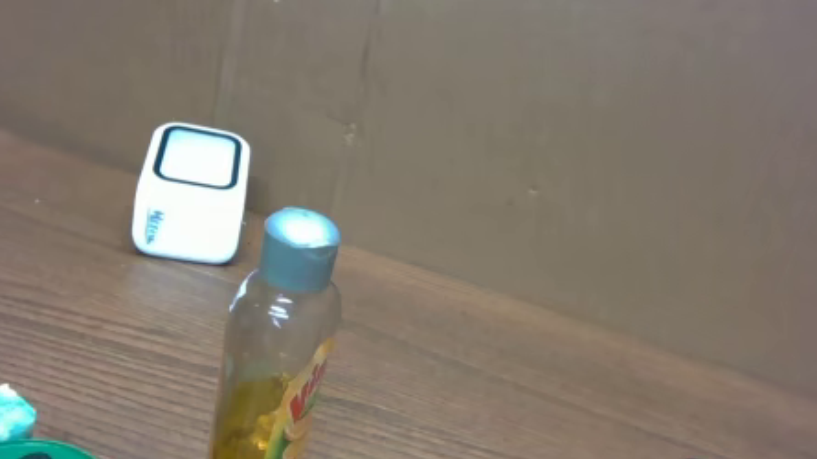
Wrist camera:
- Pick the larger one by real-world size: the bottle or the silver cap at (302, 235).
= bottle
- The silver cap at (302, 235) is fixed. To meet it, should the white barcode scanner go farther from the camera or closer to the camera? Reply with one of those two words.
= closer
- Quick one: the white barcode scanner narrower than 4 cm?
= No.
- Starting from the bottle, which way in the image do you go to reach the silver cap at (302, 235): up or down?
= up
- Quick one: in the image, is the bottle down or up from the white barcode scanner?
= down
- Would carrying the white barcode scanner to the bottle move it farther from the camera or closer to the camera?
= closer
- Considering only horizontal position, should the bottle be moved right or left to be centred in the frame?
= right
